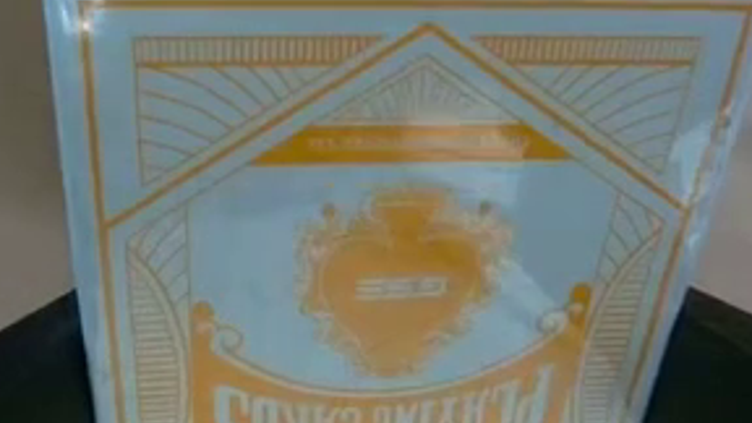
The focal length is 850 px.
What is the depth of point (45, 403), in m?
0.082
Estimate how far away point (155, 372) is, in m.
0.089
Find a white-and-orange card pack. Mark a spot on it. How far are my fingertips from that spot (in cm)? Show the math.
Where the fingertips would meet: at (378, 312), depth ≈ 11.0 cm
White-and-orange card pack: at (400, 108), depth ≈ 7.7 cm
Forward = object depth - fingertip depth = 7.7 - 11.0 = -3.3 cm
Right of the fingertips ≈ -0.1 cm
Down from the fingertips ≈ -2.4 cm
Straight-line distance = √(forward² + right² + down²) = √((-3.3)² + (-0.1)² + (-2.4)²) = 4.1 cm
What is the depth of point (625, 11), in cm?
7.4
